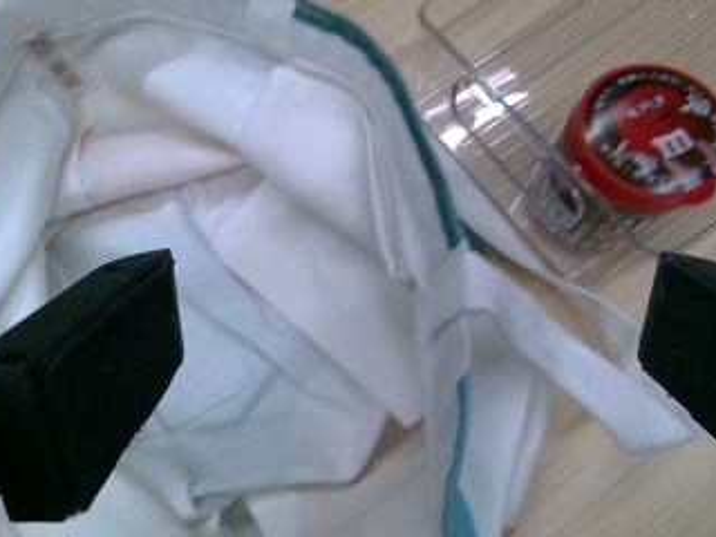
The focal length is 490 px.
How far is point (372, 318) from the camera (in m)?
0.24
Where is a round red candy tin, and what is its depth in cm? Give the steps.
Pixel: (647, 133)
Endpoints: (595, 82), (711, 197)
Span in pixels = √((711 - 595)² + (197 - 82)²) = 163 px
Real span ≈ 6.7 cm
Distance from the camera = focal length · real span / span in pixels = 490 · 6.7 / 163 = 20.1 cm
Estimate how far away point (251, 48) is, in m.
0.25
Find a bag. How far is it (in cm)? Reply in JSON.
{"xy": [193, 128], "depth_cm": 26.0}
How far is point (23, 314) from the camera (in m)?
0.22
